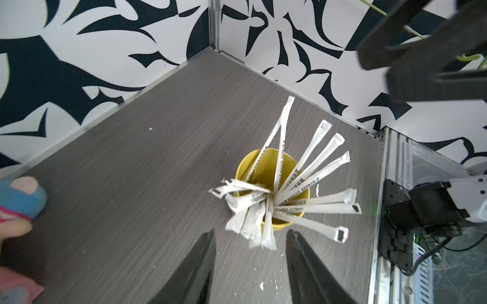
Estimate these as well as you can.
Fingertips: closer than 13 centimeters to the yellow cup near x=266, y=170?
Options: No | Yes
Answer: No
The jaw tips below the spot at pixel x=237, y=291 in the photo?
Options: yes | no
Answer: no
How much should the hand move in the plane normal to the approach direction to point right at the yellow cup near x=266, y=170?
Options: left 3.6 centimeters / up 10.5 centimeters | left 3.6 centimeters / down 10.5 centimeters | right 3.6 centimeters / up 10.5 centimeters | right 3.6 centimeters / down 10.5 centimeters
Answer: right 3.6 centimeters / down 10.5 centimeters
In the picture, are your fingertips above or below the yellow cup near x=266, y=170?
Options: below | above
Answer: below
